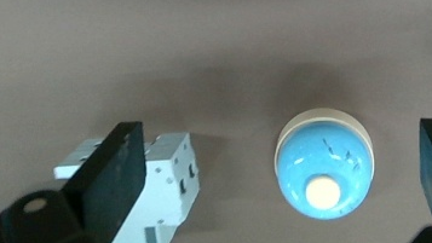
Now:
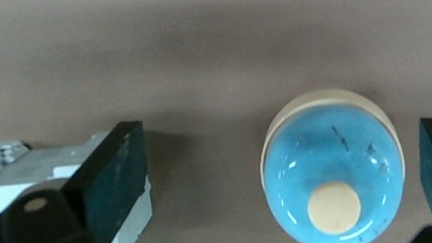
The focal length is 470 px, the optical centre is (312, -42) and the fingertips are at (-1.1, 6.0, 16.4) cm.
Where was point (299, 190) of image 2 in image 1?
[300, 179]
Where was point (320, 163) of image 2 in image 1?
[314, 162]
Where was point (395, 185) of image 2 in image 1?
[365, 177]
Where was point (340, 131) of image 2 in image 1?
[328, 141]
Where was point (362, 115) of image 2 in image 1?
[344, 130]
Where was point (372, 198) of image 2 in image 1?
[348, 186]
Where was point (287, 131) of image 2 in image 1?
[293, 139]
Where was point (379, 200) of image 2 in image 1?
[353, 187]
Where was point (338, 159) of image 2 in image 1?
[327, 160]
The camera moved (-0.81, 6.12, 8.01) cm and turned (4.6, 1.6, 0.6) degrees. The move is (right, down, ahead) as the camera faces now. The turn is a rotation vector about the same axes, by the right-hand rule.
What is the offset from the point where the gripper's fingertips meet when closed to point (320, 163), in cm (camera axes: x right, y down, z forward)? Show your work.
Same point in image 1: (314, 162)
Lens distortion: small
Corrected for the turn = (314, 162) rotated by (-4.6, -1.6, -0.6) degrees = (303, 209)
Disparity in y = 209 − 163 = 46 px
Pixels from centre = 209 − (-42) = 251 px
Depth = (focal length × move down − pixels from centre × move ahead) / disparity = (470 × 6.12 − 251 × 8.01) / 46 = (2876.4 − 2010.51) / 46 = 865.89 / 46 = 18.8 cm
Right of the camera = (x − centre x) × depth / focal length = (320 − 312) × 18.8 / 470 = 0.3 cm
Down from the camera = (y − centre y) × depth / focal length = (163 − (-42)) × 18.8 / 470 = 8.2 cm
Offset = (right, down, depth) − fingertips = (0.3, 8.2, 18.8) − (-1.1, 6.0, 16.4) = (1.4, 2.2, 2.4) cm
Between the fingers? no
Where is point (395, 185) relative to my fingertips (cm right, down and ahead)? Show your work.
Same point in image 1: (365, 177)
Lens distortion: small
Corrected for the turn = (365, 177) rotated by (-4.6, -1.6, -0.6) degrees = (356, 224)
Disparity in x = 356 − 395 = -39 px
Pixels from centre = 356 − 312 = 44 px
Depth = (focal length × move right − pixels from centre × move ahead) / disparity = (470 × (-0.81) − 44 × 8.01) / (-39) = (-380.7 − 352.44) / (-39) = -733.14 / (-39) = 18.8 cm
Right of the camera = (x − centre x) × depth / focal length = (395 − 312) × 18.8 / 470 = 3.3 cm
Down from the camera = (y − centre y) × depth / focal length = (185 − (-42)) × 18.8 / 470 = 9.1 cm
Offset = (right, down, depth) − fingertips = (3.3, 9.1, 18.8) − (-1.1, 6.0, 16.4) = (4.4, 3.1, 2.4) cm
Between the fingers? no
